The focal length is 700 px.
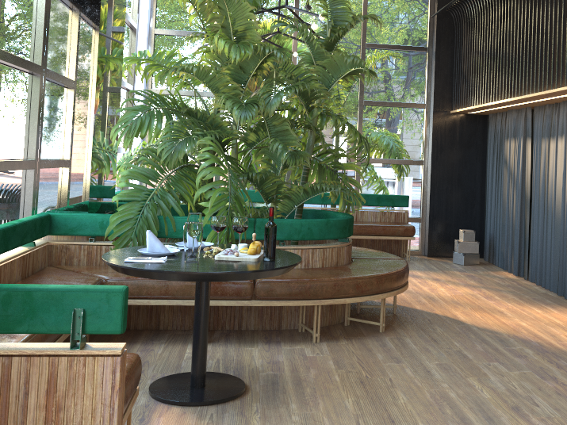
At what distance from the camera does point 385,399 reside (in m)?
4.06

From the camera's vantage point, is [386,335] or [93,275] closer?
[93,275]

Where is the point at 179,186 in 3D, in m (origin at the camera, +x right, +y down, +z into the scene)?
(-0.81, -0.21, 5.67)

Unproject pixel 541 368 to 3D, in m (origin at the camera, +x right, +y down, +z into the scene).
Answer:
(1.71, 1.03, 4.67)

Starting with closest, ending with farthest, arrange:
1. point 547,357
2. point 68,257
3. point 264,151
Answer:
point 547,357 → point 68,257 → point 264,151

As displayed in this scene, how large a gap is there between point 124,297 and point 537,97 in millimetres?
5416

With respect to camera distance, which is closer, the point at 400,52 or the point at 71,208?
the point at 71,208

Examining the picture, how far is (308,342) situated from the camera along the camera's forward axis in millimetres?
5224

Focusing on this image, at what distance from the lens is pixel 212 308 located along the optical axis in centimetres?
554

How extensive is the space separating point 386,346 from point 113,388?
9.45ft

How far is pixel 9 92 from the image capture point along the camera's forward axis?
4.92m

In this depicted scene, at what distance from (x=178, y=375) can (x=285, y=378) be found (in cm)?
62

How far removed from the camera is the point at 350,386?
4.27 metres

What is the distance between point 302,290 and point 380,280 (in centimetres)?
65

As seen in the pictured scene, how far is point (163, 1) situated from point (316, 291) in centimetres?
594

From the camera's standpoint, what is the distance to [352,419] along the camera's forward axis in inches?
148

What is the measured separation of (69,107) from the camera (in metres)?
5.48

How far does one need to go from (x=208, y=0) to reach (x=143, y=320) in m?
2.55

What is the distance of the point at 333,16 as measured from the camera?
6.19m

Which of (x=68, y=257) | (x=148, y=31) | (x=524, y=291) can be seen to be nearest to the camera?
(x=68, y=257)

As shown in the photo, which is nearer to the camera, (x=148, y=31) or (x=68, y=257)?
(x=68, y=257)

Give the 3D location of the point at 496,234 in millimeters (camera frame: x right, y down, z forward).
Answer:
(2792, 297, 9092)

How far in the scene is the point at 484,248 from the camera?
961cm
